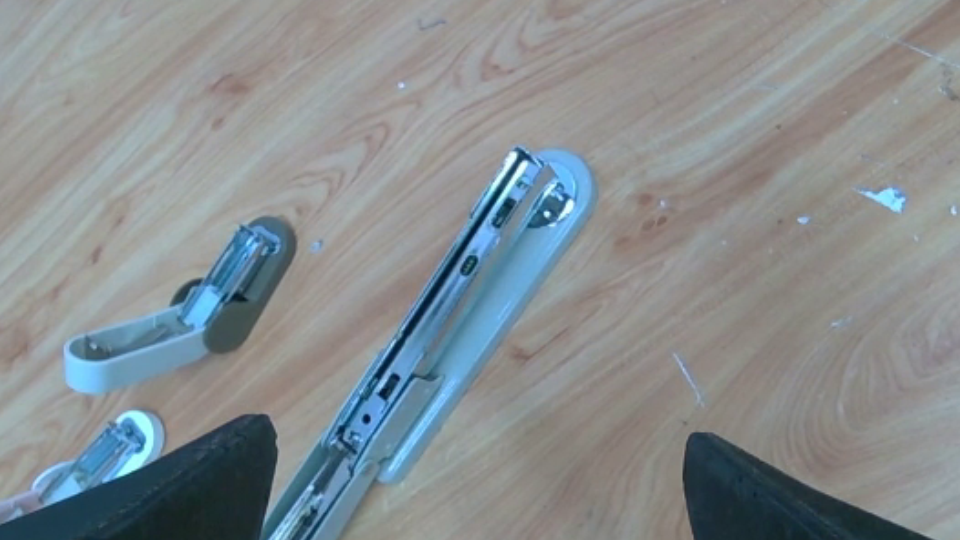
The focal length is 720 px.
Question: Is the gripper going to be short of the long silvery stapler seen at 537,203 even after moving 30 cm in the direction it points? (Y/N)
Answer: N

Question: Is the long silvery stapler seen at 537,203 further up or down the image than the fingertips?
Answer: up

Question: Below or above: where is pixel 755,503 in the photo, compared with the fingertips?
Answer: below

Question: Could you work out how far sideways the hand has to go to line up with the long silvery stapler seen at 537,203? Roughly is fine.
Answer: 2 cm to the right

